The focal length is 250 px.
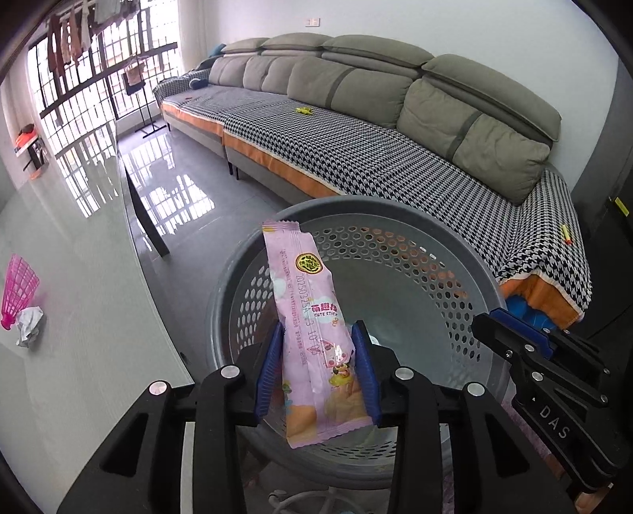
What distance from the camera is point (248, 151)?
1029 mm

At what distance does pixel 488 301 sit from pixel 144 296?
297 mm

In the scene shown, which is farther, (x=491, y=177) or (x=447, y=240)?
(x=491, y=177)

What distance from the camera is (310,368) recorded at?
9.9cm

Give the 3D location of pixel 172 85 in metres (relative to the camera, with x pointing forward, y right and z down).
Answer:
(1.761, -1.506, -1.821)

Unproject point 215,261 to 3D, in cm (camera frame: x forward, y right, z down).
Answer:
(108.8, -48.0, 2.0)

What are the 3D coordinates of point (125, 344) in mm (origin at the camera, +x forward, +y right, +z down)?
(122, -133, 59)

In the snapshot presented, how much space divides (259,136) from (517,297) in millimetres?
1100

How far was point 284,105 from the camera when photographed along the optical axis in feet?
4.016

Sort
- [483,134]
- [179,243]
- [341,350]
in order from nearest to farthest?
[341,350], [483,134], [179,243]

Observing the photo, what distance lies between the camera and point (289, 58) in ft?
4.297

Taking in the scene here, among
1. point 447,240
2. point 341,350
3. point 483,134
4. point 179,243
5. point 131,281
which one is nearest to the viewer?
point 341,350

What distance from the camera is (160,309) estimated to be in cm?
16.5

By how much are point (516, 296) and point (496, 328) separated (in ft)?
1.799

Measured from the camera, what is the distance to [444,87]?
2.787ft

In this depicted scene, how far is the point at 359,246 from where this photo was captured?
0.286 m

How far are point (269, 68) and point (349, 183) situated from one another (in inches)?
57.81

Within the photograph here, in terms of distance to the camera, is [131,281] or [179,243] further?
[179,243]

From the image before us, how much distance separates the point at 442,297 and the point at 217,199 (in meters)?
1.415

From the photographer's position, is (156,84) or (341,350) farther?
(156,84)

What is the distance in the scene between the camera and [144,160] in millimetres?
1798

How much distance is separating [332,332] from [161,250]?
123.9cm

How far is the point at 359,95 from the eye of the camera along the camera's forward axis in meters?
1.068
